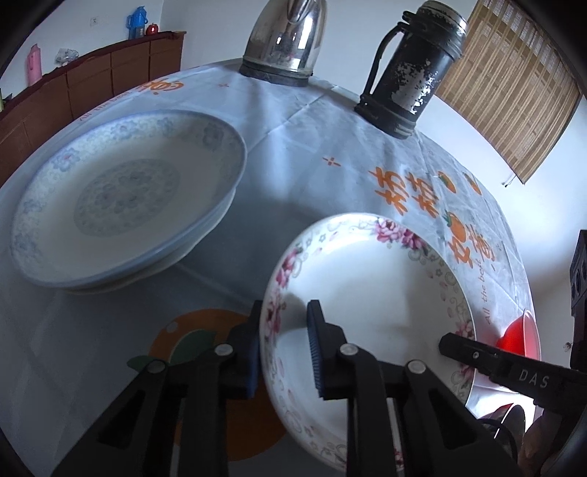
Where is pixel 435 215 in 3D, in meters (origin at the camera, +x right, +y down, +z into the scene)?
(0.201, -0.048, 0.253)

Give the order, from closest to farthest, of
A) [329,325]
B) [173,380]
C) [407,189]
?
[173,380] < [329,325] < [407,189]

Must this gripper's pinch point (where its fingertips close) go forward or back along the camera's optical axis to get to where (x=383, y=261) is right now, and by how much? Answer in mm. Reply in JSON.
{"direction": "forward", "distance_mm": 31}

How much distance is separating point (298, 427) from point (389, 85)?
0.485 metres

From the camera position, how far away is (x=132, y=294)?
109 mm

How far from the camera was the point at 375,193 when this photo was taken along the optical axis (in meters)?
0.228

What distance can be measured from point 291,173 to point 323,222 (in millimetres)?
89

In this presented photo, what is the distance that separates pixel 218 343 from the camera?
0.368 ft

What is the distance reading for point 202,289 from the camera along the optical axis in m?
0.125

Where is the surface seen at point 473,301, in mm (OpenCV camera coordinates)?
(221, 59, 193)

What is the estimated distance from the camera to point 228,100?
0.263 meters

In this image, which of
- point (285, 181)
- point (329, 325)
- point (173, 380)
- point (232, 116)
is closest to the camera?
point (173, 380)

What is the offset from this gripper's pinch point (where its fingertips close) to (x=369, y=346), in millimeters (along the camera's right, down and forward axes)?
(55, 30, 3)

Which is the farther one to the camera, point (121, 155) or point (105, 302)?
point (121, 155)

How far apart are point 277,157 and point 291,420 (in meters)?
0.213

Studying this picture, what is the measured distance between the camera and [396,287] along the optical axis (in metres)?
0.159

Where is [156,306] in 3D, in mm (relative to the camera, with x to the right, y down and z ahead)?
(-76, 32, 111)

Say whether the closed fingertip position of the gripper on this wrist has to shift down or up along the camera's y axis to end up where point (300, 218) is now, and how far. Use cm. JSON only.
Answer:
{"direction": "up", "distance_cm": 6.0}

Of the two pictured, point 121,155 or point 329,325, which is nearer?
point 329,325

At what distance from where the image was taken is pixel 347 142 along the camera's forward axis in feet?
0.910

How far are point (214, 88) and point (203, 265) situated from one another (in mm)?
318

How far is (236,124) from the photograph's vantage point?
0.750 feet

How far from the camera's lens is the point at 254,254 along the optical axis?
148 millimetres

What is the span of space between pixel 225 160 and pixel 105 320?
128 mm

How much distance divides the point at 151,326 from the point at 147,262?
5.2 centimetres

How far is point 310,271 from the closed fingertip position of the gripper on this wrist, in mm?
28

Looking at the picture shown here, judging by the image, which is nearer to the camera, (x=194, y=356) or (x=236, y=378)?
(x=236, y=378)
